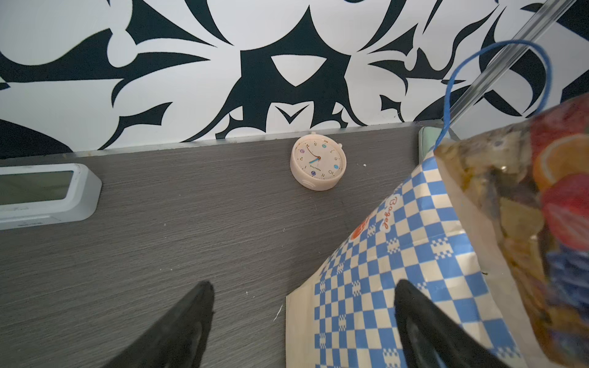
fingertips → the round clock at pixel (317, 157) ... 38 cm
